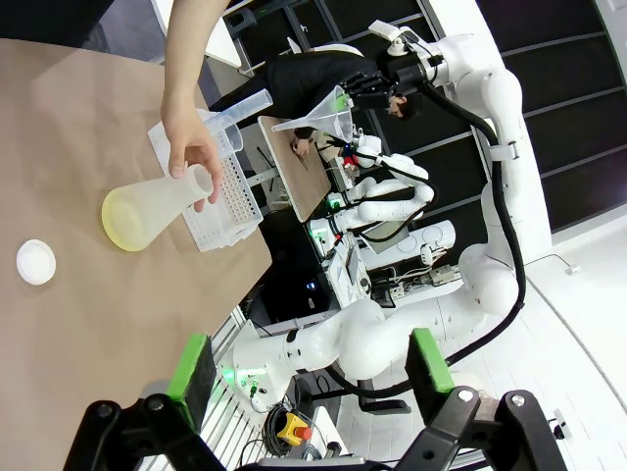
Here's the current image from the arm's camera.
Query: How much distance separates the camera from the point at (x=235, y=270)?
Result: 802 mm
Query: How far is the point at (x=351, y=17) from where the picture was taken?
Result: 4288 mm
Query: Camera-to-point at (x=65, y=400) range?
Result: 308 mm
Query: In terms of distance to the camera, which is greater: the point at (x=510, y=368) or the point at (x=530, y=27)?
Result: The point at (x=530, y=27)
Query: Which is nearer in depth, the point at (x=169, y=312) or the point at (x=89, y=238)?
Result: The point at (x=89, y=238)
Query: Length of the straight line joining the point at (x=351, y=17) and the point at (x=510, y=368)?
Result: 4759 mm
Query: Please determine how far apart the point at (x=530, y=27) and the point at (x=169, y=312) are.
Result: 5164 mm
